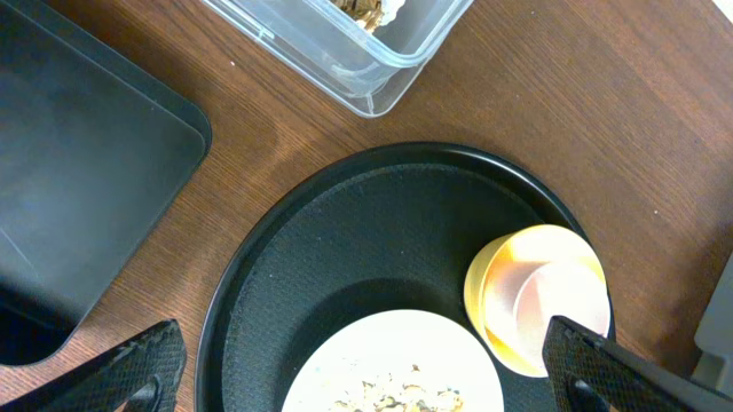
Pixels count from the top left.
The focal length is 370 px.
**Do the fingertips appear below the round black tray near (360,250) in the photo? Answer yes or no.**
yes

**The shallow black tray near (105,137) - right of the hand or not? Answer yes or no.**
no

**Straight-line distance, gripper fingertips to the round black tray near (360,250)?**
approx 21.0cm

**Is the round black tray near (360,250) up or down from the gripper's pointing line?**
down

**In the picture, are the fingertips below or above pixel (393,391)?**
above

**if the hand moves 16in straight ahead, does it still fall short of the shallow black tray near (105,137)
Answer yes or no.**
no

